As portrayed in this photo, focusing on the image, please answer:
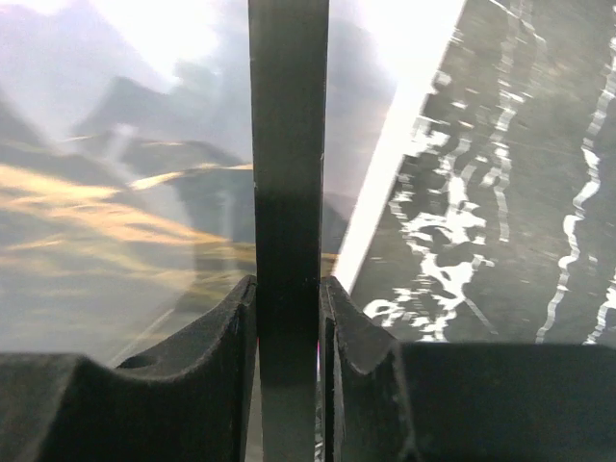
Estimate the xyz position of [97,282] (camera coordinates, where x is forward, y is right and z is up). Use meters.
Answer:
(0.309, -0.156, -0.038)

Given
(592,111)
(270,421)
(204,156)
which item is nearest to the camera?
(270,421)

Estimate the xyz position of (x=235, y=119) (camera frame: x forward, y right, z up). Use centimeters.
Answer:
(24.5, -4.3, 6.5)

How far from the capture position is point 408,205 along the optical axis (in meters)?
0.242

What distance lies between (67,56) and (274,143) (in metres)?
0.219

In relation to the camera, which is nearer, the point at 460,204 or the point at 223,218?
the point at 460,204

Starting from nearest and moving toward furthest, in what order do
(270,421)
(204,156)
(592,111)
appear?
(270,421) → (592,111) → (204,156)

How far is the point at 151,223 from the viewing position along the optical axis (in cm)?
28.2

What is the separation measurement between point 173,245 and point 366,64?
6.64 inches

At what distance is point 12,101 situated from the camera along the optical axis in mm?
276

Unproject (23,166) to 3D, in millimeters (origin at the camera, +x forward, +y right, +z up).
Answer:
(290, -199, 45)

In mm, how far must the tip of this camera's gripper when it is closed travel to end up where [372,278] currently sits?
123

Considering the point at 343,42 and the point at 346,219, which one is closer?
the point at 343,42

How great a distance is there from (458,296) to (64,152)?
273mm

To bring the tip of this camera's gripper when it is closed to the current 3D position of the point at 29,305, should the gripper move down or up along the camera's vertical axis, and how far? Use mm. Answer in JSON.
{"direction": "down", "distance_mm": 41}

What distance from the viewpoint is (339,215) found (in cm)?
25.0

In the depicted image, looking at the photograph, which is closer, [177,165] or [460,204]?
[460,204]

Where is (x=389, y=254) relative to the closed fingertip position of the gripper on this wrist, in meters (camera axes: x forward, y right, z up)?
(0.106, 0.057, 0.005)

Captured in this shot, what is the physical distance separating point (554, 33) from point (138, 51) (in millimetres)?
225

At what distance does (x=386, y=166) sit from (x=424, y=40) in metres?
0.067

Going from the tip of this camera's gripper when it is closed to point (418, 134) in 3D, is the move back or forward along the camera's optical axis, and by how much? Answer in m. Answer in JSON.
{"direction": "forward", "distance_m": 0.080}

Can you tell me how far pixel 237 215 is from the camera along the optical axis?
265 millimetres

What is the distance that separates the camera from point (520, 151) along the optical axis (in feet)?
0.722

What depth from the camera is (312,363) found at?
136 mm

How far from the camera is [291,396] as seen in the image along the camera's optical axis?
0.140 m

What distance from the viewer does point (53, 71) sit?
262 mm

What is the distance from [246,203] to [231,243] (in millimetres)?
30
